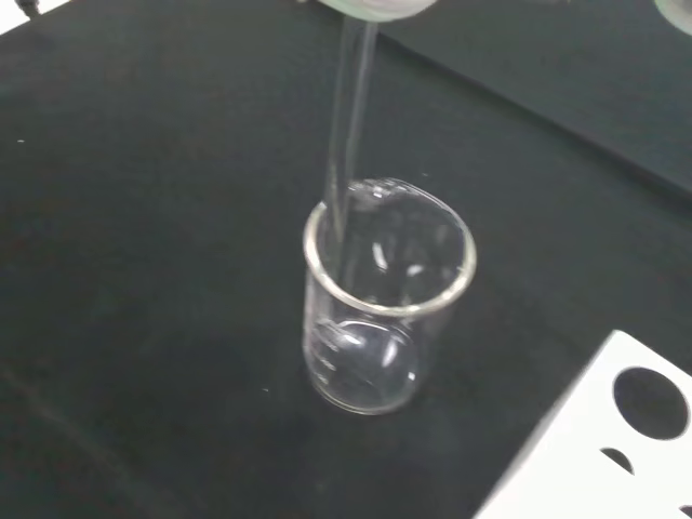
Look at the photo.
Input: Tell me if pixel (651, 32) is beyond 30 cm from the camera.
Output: Yes
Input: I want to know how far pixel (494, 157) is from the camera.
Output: 44.8 cm, roughly.
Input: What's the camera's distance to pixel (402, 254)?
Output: About 29.9 cm.
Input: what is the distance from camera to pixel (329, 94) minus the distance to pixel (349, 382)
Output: by 17.1 cm
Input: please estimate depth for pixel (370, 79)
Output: It's roughly 48.7 cm from the lens.
